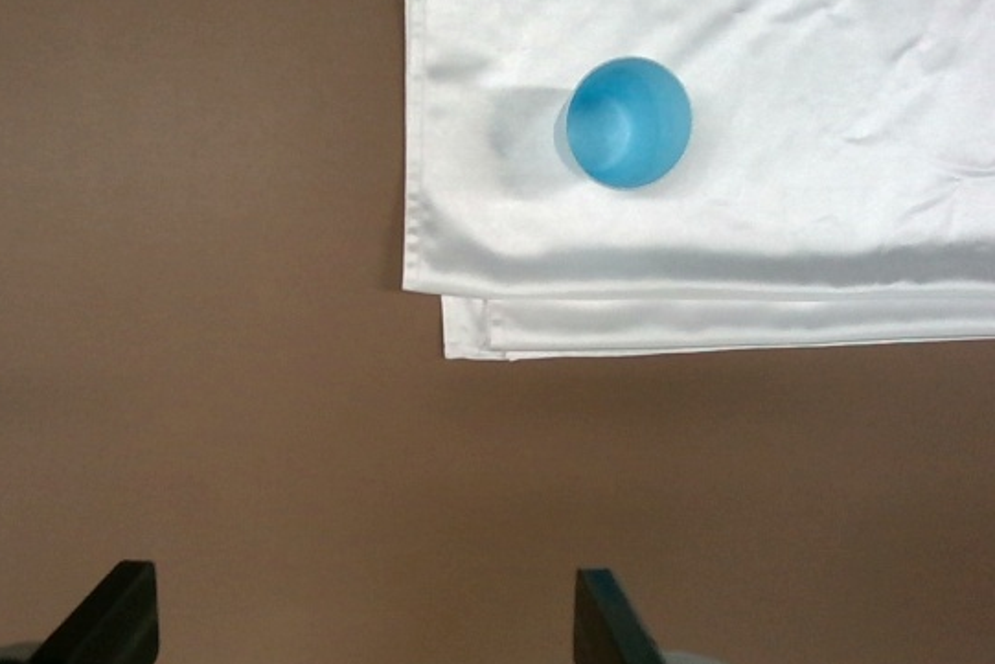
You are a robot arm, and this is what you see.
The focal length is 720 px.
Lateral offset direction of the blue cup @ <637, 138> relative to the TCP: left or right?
Right
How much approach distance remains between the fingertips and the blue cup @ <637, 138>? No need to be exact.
11 inches
